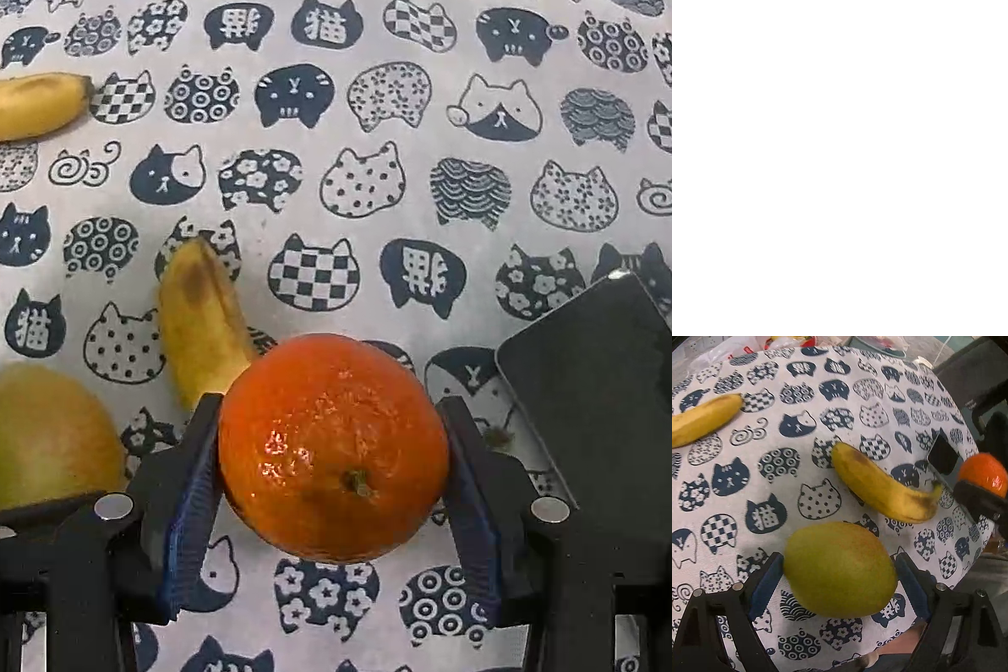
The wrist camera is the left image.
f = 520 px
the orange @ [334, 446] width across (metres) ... 0.043
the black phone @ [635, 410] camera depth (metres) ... 0.179
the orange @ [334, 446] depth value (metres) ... 0.085
